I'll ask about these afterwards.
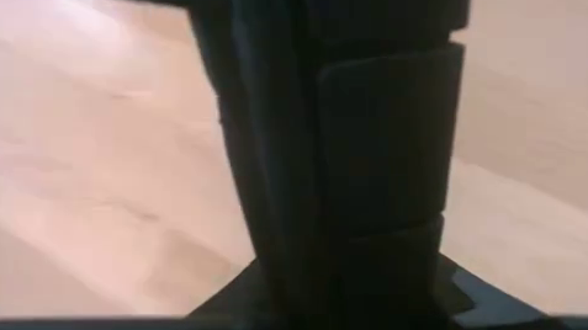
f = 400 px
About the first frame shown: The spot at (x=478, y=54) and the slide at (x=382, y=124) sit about one hundred seventy-three millimetres from each other.
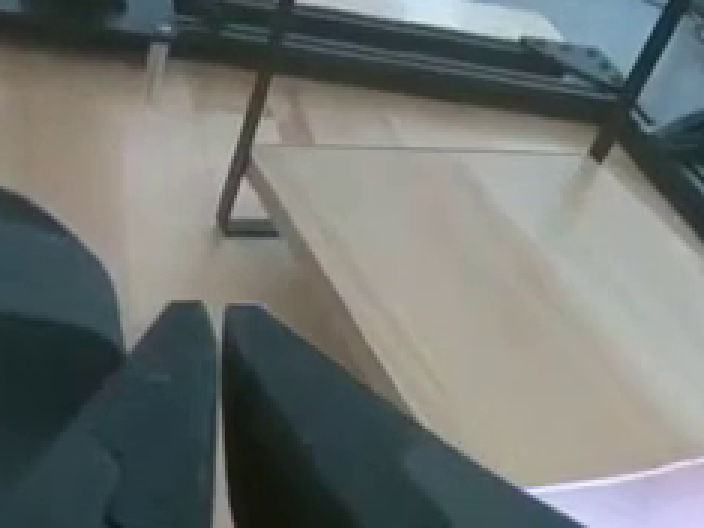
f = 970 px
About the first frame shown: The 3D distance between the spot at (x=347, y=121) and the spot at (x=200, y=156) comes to one hundred seventy-eight millimetres.
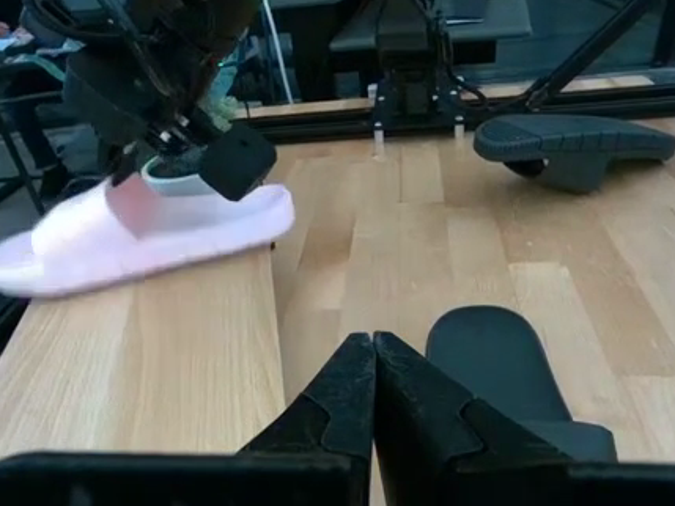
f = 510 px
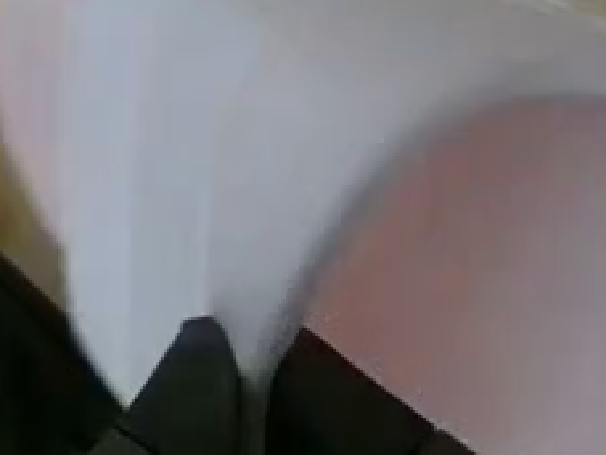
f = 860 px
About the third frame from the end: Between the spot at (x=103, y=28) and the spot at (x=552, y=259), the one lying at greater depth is the spot at (x=103, y=28).
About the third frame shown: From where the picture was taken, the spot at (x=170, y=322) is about three hundred fifty-eight millimetres away.
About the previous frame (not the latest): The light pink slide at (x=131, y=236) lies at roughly three hundred ninety millimetres from the camera.
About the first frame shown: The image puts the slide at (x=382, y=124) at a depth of fifty-four millimetres.
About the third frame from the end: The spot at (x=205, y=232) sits four hundred fifty-four millimetres from the camera.
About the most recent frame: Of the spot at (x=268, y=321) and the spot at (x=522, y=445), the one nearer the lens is the spot at (x=268, y=321).
